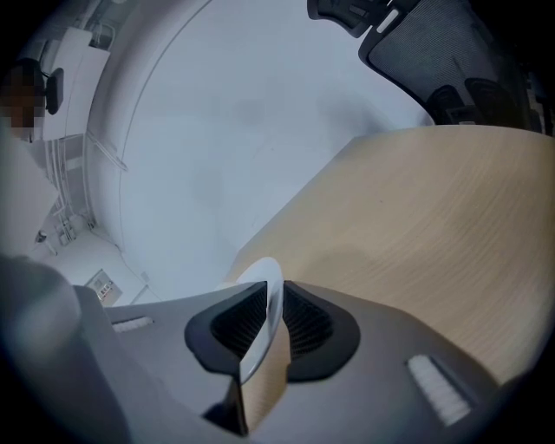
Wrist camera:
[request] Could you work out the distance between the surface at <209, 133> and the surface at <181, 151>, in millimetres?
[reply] Around 186mm
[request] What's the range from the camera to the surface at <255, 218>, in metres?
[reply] Around 0.694m
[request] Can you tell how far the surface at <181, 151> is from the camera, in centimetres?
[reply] Around 54.4cm
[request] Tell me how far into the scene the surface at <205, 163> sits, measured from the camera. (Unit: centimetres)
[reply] Around 57.9cm
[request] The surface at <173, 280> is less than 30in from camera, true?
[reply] No
